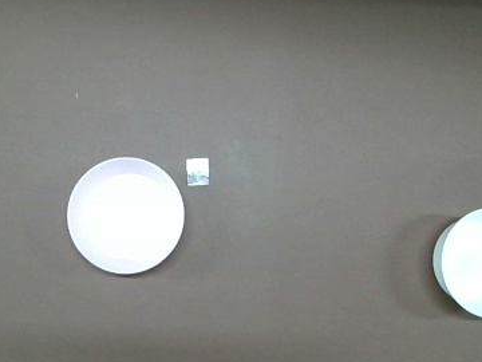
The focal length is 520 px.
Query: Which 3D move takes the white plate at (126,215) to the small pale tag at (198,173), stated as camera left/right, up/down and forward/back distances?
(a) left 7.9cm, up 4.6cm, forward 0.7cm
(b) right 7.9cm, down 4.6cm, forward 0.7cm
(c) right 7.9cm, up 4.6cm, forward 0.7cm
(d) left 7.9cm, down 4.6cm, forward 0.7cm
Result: c
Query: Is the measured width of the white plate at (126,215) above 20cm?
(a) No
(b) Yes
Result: a
